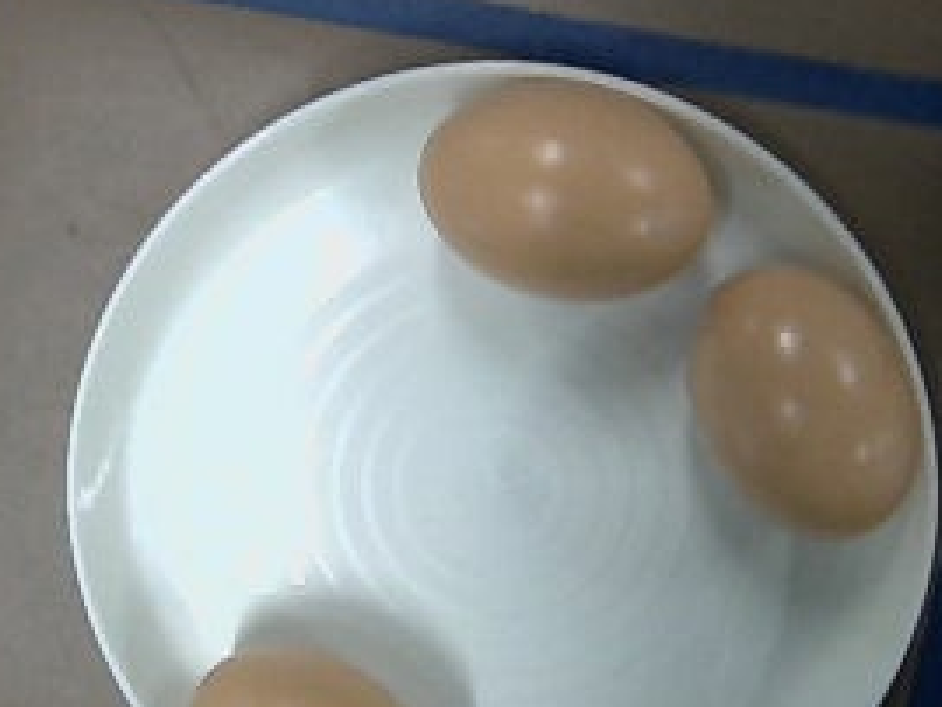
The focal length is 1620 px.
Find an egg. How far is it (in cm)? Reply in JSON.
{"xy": [562, 183], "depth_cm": 30.9}
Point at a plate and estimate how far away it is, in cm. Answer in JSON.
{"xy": [383, 456], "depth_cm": 35.5}
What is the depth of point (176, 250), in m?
0.34
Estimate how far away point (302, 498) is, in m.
0.36
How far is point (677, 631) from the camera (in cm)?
35.8
